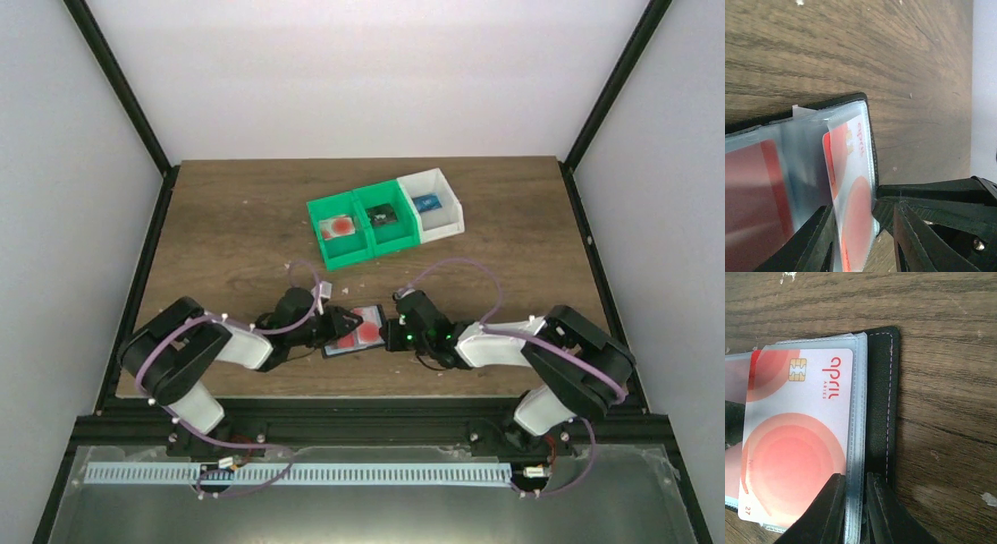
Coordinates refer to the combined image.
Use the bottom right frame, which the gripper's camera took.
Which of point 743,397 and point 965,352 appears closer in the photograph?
point 965,352

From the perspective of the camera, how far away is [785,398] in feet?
0.35

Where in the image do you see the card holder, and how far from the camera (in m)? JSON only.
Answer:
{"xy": [879, 385], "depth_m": 0.100}

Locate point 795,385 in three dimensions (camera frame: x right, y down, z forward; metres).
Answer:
(-0.032, -0.011, 0.105)

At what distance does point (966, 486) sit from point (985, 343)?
5.6 cm

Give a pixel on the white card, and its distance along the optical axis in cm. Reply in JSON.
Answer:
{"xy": [799, 430], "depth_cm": 10.2}

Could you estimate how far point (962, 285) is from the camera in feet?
0.30

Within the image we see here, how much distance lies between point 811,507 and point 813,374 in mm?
60

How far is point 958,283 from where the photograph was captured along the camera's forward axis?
3.69 inches

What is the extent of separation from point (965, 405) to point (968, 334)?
29 mm

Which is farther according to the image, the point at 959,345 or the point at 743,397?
the point at 743,397

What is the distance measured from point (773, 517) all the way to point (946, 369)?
0.341 feet

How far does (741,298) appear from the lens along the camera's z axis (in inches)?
6.45

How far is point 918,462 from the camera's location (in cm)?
9.4

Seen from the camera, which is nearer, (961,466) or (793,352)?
(961,466)

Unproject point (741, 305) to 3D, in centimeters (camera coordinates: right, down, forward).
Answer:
(-9.1, -7.8, 16.3)

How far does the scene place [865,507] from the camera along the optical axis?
0.307 ft

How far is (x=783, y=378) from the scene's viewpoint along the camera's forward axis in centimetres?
10.7

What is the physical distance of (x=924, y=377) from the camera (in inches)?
3.78
